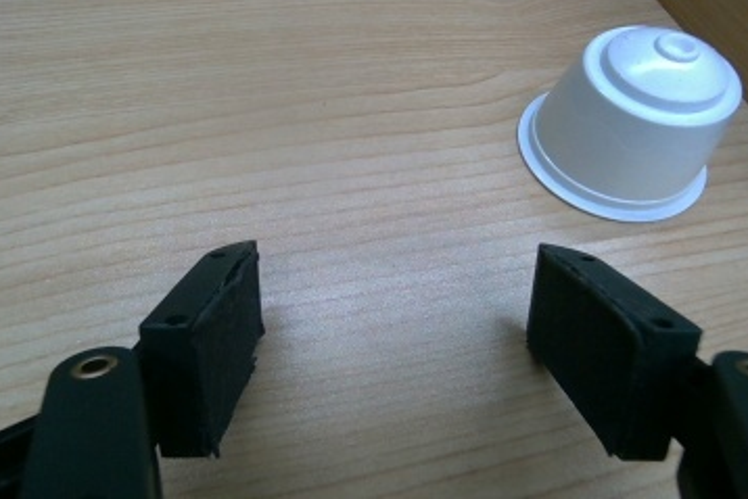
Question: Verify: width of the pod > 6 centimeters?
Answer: no

